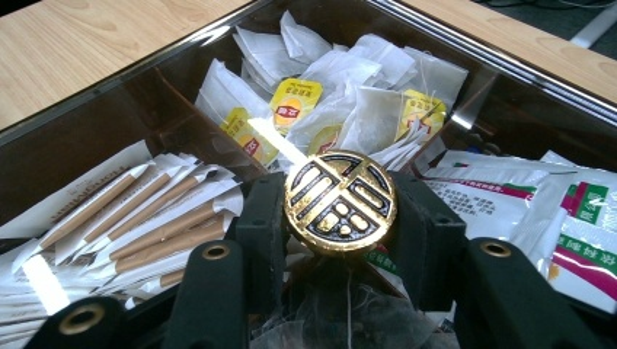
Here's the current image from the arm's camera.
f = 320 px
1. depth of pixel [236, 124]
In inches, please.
That's 6.1 inches.
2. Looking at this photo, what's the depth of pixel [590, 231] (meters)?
0.123 meters from the camera.
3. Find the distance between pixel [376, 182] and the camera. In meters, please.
0.089 meters, roughly.
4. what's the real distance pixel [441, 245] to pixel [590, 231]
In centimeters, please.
Approximately 9.8 centimeters.
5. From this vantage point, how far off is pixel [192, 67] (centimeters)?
Roughly 16.8 centimeters.
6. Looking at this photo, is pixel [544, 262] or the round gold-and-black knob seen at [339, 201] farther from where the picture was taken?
Pixel [544, 262], I'd say.
